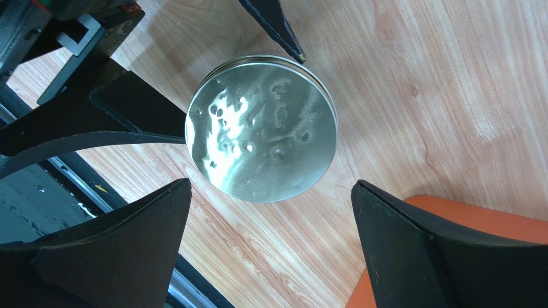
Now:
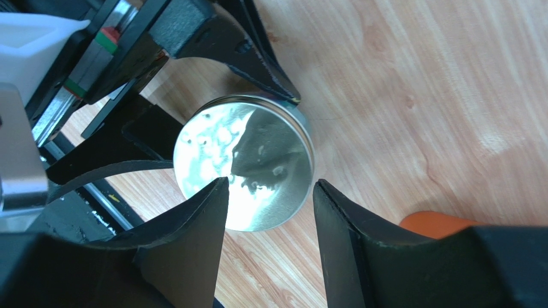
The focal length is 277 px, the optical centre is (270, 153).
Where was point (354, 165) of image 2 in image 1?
[357, 152]
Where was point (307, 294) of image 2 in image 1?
[304, 277]
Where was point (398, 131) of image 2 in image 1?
[402, 119]
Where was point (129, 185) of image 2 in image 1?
[121, 175]
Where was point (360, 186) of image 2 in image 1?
[362, 172]
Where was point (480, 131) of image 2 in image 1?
[476, 120]
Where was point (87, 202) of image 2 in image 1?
[72, 193]
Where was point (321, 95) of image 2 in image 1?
[329, 82]
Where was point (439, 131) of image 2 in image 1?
[439, 120]
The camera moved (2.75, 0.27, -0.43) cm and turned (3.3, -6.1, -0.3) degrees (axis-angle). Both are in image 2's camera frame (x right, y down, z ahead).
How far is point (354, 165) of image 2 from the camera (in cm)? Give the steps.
Match in image 1: (357, 152)
Lens distortion: small
Corrected for the turn = (357, 152) rotated by (-3.3, 6.1, 0.3) degrees = (391, 169)
Parallax in x = 391 - 354 = 37 px
Pixels from centre = 391 - 270 = 121 px
Depth = (focal length * move right - pixels from centre * move ahead) / parallax = (277 * 2.75 - 121 * (-0.43)) / 37 = (761.75 - (-52.03)) / 37 = 813.78 / 37 = 22.0 cm
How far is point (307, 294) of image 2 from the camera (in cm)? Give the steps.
Match in image 1: (304, 277)
Lens distortion: small
Corrected for the turn = (304, 277) rotated by (-3.3, 6.1, 0.3) degrees = (335, 300)
Parallax in x = 335 - 307 = 28 px
Pixels from centre = 335 - 270 = 65 px
Depth = (focal length * move right - pixels from centre * move ahead) / parallax = (277 * 2.75 - 65 * (-0.43)) / 28 = (761.75 - (-27.95)) / 28 = 789.7 / 28 = 28.2 cm
